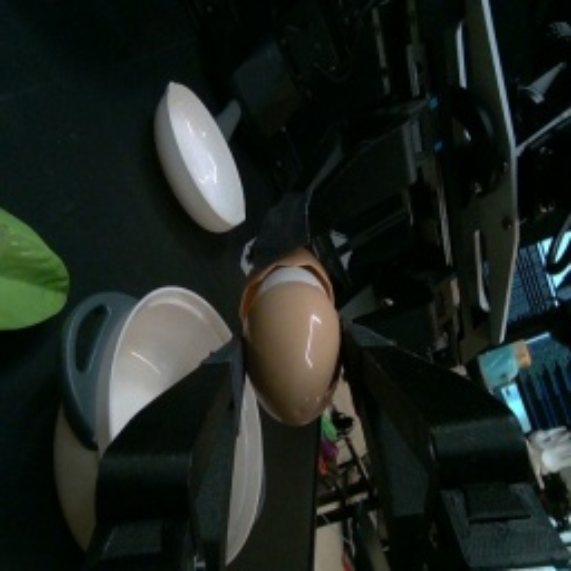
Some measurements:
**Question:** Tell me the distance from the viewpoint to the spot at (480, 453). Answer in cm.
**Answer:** about 7.2 cm

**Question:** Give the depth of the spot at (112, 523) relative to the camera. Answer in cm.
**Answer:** about 6.9 cm

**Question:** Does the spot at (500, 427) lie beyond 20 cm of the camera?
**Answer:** no

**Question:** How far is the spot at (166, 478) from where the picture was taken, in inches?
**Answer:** about 2.7 in

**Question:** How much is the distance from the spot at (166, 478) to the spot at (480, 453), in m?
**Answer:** about 0.064 m

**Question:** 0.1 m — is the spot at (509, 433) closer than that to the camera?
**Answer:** yes

